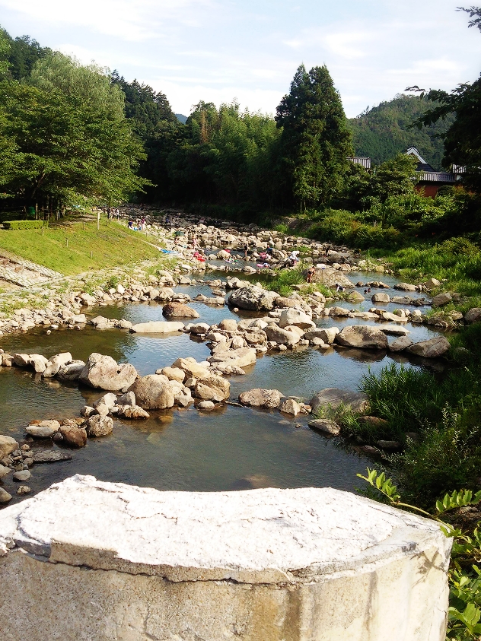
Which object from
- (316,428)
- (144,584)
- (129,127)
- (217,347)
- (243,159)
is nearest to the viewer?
(144,584)

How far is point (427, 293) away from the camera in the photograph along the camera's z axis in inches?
1179

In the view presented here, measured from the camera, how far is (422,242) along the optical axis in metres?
39.0

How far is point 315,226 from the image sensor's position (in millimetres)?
48395

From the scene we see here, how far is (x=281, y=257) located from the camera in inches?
1565

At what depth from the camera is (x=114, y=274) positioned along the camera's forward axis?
29623 millimetres

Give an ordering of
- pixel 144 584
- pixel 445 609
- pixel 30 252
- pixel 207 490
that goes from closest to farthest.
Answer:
pixel 144 584
pixel 445 609
pixel 207 490
pixel 30 252

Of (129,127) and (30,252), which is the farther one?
(129,127)

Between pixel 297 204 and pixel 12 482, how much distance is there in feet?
154

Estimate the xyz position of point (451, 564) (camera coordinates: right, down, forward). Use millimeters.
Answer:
(1938, 2248, 5950)

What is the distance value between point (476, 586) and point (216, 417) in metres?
10.7

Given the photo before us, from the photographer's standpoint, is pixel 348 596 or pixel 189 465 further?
pixel 189 465

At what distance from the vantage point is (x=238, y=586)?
2.47 metres

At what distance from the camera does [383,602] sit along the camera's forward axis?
2.70 meters

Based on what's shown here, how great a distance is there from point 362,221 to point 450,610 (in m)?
44.4

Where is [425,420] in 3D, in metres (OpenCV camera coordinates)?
(3.55, 1.94, 12.55)

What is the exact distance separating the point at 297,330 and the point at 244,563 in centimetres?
1863

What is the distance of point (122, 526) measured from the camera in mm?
2686

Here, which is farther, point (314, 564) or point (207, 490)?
point (207, 490)

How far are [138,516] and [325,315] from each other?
74.3 ft

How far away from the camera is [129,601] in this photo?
2469 millimetres

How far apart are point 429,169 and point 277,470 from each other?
197ft

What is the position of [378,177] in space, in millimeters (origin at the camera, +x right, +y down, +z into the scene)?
(10411, -10800, 49637)
